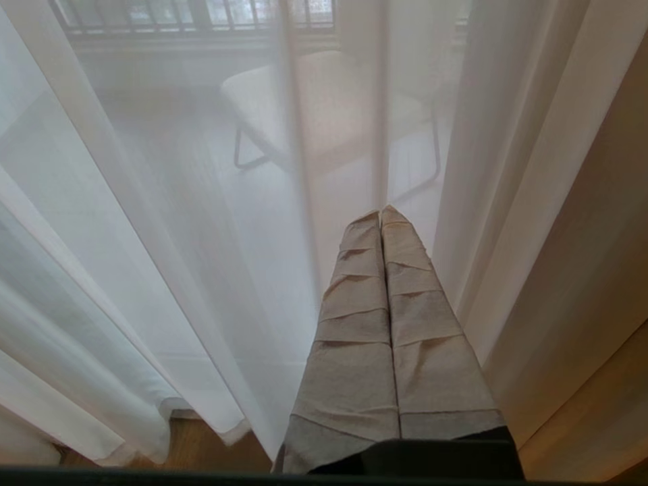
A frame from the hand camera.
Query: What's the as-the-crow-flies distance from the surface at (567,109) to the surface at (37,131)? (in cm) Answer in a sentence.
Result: Going straight from the surface at (567,109) to the surface at (37,131) covers 53.1 centimetres.
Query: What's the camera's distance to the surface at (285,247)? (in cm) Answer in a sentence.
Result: In this image, the depth of the surface at (285,247) is roughly 58.5 centimetres.
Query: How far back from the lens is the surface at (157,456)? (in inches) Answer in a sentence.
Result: In camera coordinates, the surface at (157,456) has a depth of 42.6 inches.
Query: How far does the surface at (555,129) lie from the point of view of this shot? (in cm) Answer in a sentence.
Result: The range from the camera to the surface at (555,129) is 36.8 centimetres.
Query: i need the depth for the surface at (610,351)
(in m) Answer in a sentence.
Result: The camera is separated from the surface at (610,351) by 0.475 metres.
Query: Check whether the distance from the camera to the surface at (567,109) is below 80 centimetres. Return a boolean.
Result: true
